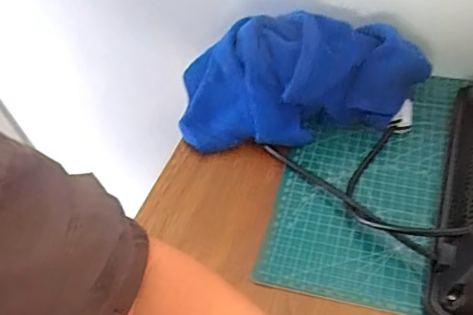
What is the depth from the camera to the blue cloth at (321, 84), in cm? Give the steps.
Opposite edges: (183, 86), (432, 69)
True span across the view ≈ 23.8 cm
Span in pixels = √((432 - 183)² + (86 - 69)²) = 250 px
Focal length ≈ 490 px
Depth = focal length × true span / span in pixels = 490 × 23.8 / 250 = 46.6 cm
